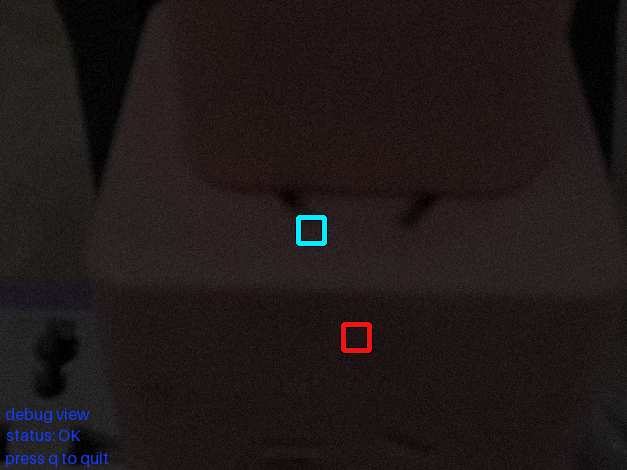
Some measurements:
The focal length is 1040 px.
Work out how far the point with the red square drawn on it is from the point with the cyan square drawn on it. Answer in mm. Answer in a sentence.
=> The direct distance between the point with the red square drawn on it and the point with the cyan square drawn on it works out to 12 millimeters.
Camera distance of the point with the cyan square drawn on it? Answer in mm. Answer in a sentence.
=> The camera is separated from the point with the cyan square drawn on it by 111 millimeters.
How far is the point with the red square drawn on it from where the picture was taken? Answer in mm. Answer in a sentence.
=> Seen from the camera, the point with the red square drawn on it lies at a depth of 110 millimeters.
